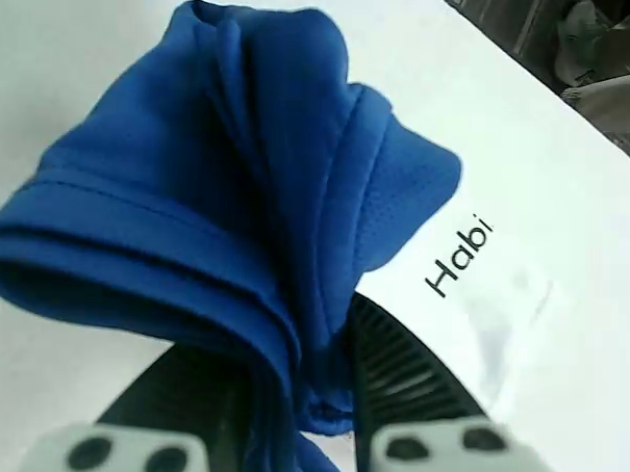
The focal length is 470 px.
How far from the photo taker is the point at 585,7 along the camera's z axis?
1501mm

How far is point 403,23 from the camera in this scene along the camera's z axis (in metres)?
0.36

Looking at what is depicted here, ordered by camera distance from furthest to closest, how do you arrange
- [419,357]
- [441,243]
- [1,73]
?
[441,243], [1,73], [419,357]

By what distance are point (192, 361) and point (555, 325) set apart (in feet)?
1.24

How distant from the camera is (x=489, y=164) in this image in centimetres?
38.5

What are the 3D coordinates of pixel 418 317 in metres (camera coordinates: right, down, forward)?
(0.077, 0.061, 0.351)

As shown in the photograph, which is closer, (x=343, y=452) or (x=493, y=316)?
(x=343, y=452)

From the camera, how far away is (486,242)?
1.241ft

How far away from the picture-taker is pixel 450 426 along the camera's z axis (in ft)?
0.26

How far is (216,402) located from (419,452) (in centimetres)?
3.8

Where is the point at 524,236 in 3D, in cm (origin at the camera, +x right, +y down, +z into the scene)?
(17.7, 0.0, 39.2)

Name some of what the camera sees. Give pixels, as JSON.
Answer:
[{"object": "blue shirt", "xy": [246, 189]}]

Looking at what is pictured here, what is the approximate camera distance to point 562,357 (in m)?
0.40

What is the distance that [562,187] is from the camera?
0.41 metres

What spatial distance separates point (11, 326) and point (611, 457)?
47.7cm

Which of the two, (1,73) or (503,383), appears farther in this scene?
(503,383)

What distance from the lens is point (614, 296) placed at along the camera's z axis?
0.42m

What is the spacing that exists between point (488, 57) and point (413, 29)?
74 millimetres
